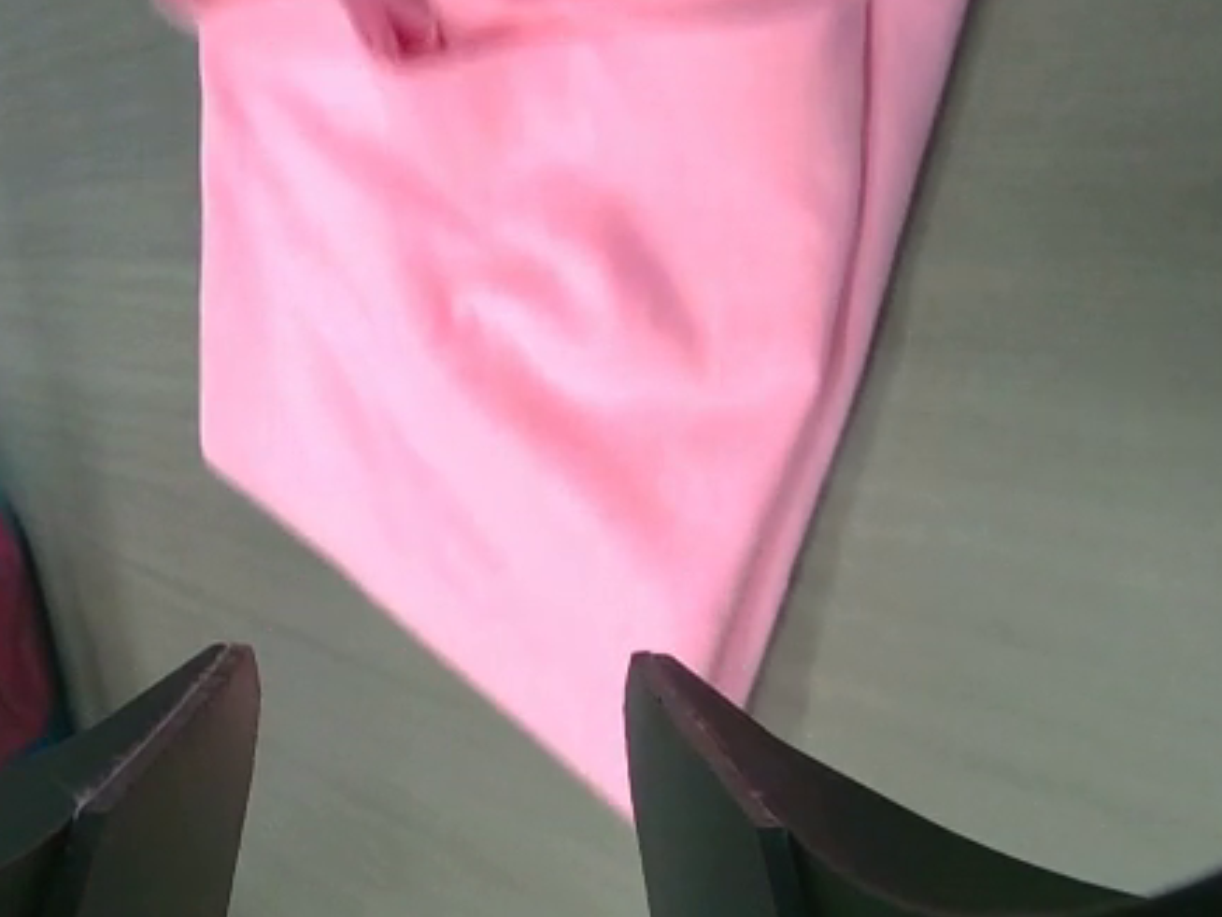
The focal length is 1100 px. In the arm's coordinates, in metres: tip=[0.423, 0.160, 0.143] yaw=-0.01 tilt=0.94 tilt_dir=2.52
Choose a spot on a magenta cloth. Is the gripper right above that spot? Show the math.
Magenta cloth: pixel (567, 136)
Where the gripper would land: (901, 465)
Offset right in the picture ~ -0.082 m
Offset up in the picture ~ 0.062 m
Picture right, in the arm's axes = (cos(yaw), sin(yaw)) = (cos(-0.01), sin(-0.01)) = (1.000, -0.010)
Picture up, in the arm's axes = (-sin(yaw), cos(yaw)) = (0.010, 1.000)
Move = offset right * picture right + offset up * picture up = -0.082 * (1.000, -0.010) + 0.062 * (0.010, 1.000) = (-0.081, 0.063) m
Goal = tip + move = (0.423, 0.160) + (-0.081, 0.063) = (0.342, 0.223) m
Distance to move = sqrt((-0.081)**2 + 0.063**2) = 0.103 m
Lined up (within 0.02 m)? 0.103 >= 0.02, so no
